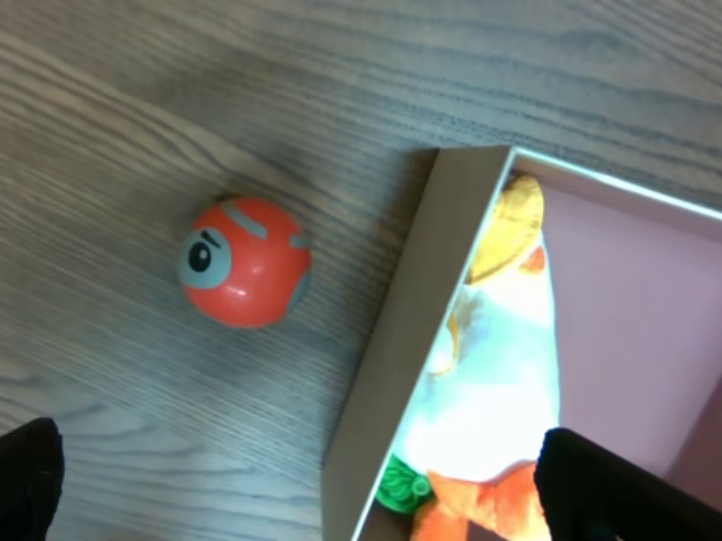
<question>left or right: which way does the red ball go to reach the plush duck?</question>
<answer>Right</answer>
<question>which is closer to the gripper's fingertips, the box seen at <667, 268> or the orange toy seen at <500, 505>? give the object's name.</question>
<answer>The orange toy</answer>
